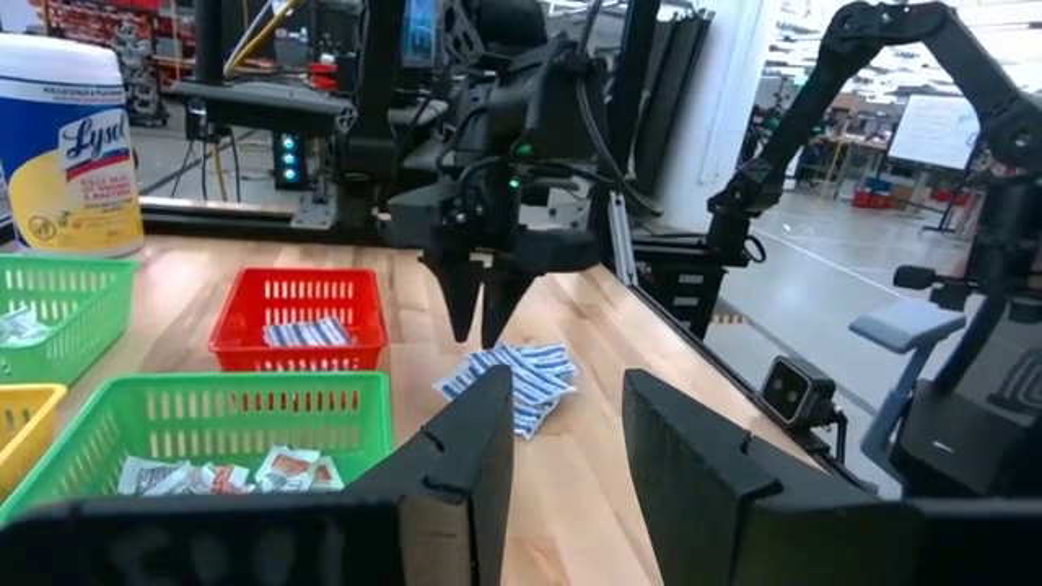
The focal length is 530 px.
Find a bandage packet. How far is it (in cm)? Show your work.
Pixel: (287, 471)
Edges: (258, 469), (316, 469)
Apparent span = 316 - 258 = 58 px
Actual span: about 3.2 cm
Distance = focal length * actual span / apparent span = 530 * 3.2 / 58 = 29.2 cm
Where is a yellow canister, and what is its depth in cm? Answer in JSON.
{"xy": [67, 153], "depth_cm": 49.1}
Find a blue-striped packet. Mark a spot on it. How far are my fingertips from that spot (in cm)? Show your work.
Where the fingertips would meet: pixel (574, 389), depth: about 11.0 cm
Blue-striped packet: pixel (323, 332), depth: about 43.4 cm
Forward = object depth - fingertip depth = 43.4 - 11.0 = 32.4 cm
Right of the fingertips: about -17.7 cm
Down from the fingertips: about 1.0 cm
Straight-line distance = sqrt(forward^2 + right^2 + down^2) = sqrt(32.4^2 + (-17.7)^2 + 1.0^2) = 36.9 cm
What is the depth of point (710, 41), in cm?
305.9
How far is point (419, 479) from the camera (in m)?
0.062
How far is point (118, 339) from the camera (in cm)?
42.4
